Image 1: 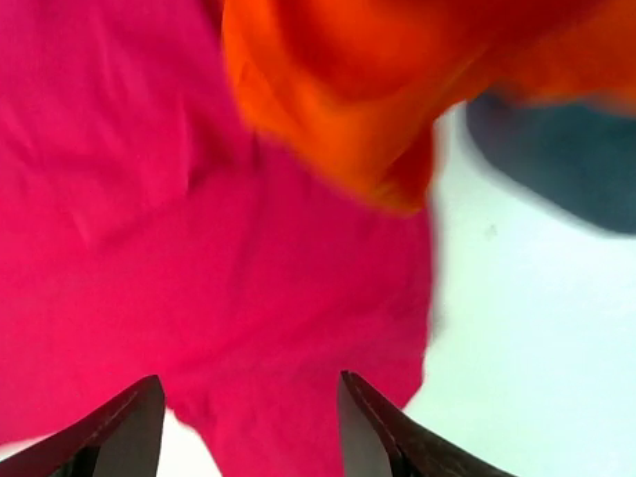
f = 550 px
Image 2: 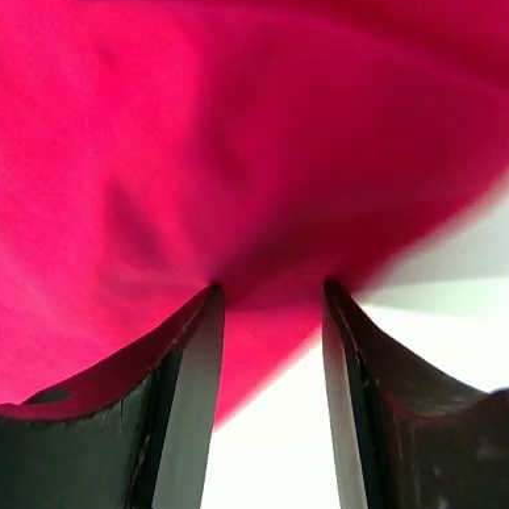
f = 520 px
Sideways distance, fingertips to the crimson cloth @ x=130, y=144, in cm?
Left by 3.2 centimeters.
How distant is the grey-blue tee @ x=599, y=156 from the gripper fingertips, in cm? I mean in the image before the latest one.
About 20.7 centimeters.
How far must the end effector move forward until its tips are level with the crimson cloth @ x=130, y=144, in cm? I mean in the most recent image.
About 1.3 centimeters.
